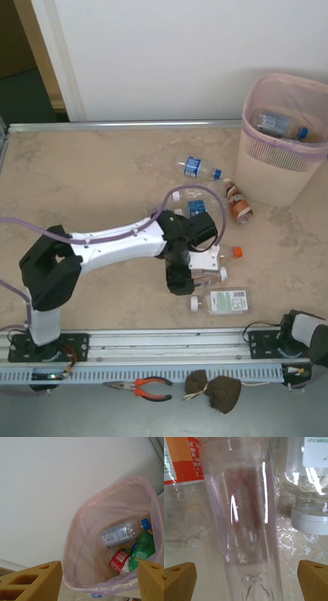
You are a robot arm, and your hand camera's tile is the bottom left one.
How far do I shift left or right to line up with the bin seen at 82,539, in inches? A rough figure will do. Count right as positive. -2
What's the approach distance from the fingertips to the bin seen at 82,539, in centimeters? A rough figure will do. 25
